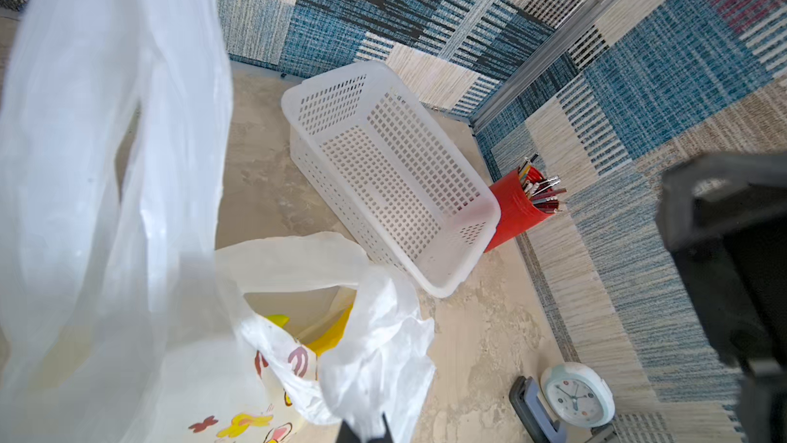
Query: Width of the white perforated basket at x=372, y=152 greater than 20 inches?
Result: no
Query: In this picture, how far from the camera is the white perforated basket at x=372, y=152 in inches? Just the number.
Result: 25
